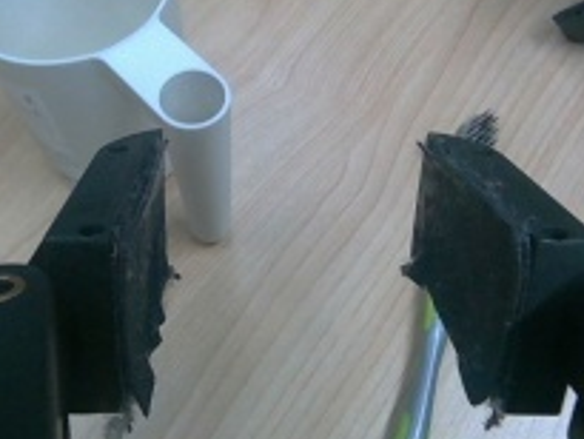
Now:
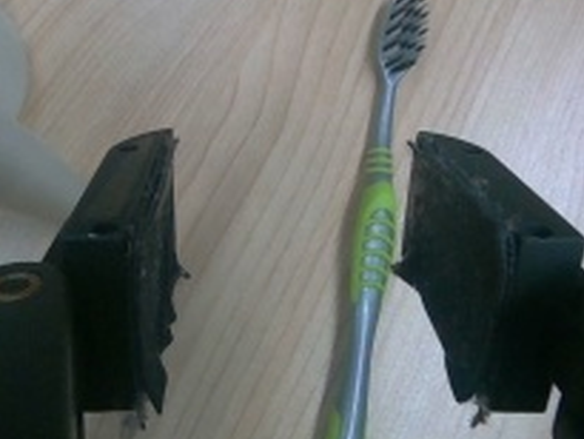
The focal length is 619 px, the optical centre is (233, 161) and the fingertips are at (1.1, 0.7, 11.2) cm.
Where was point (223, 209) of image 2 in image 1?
[327, 251]
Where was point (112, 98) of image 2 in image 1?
[251, 159]
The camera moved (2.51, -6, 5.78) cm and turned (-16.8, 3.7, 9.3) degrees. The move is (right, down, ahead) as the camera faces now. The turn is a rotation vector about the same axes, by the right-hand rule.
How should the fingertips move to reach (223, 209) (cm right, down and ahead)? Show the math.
Same point in image 1: (327, 251)
Lens distortion: small
Without the rotation = (327, 251) rotated by (16.8, -3.7, -9.3) degrees = (285, 56)
Disparity in y = 56 − 209 = -153 px
Pixels from centre = 56 − 161 = -105 px
Depth = (focal length × move down − pixels from centre × move ahead) ÷ disparity = (619 × (-6) − (-105) × 5.78) ÷ (-153) = (-3714 − (-606.9)) ÷ (-153) = -3107.1 ÷ (-153) = 20.3 cm
Right of the camera = (x − centre x) × depth ÷ focal length = (223 − 233) × 20.3 ÷ 619 = -0.3 cm
Down from the camera = (y − centre y) × depth ÷ focal length = (209 − 161) × 20.3 ÷ 619 = 1.6 cm
Offset = (right, down, depth) − fingertips = (-0.3, 1.6, 20.3) − (1.1, 0.7, 11.2) = (-1.4, 0.9, 9.1) cm
If I closed now, would that point be between the fingertips? no
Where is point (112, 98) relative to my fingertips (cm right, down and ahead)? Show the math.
Same point in image 1: (251, 159)
Lens distortion: small
Without the rotation = (251, 159) rotated by (16.8, -3.7, -9.3) degrees = (195, -27)
Disparity in y = -27 − 98 = -125 px
Pixels from centre = -27 − 161 = -188 px
Depth = (focal length × move down − pixels from centre × move ahead) ÷ disparity = (619 × (-6) − (-188) × 5.78) ÷ (-125) = (-3714 − (-1086.64)) ÷ (-125) = -2627.36 ÷ (-125) = 21.0 cm
Right of the camera = (x − centre x) × depth ÷ focal length = (112 − 233) × 21.0 ÷ 619 = -4.1 cm
Down from the camera = (y − centre y) × depth ÷ focal length = (98 − 161) × 21.0 ÷ 619 = -2.1 cm
Offset = (right, down, depth) − fingertips = (-4.1, -2.1, 21.0) − (1.1, 0.7, 11.2) = (-5.2, -2.8, 9.8) cm
If I closed now, would that point be between the fingertips? no
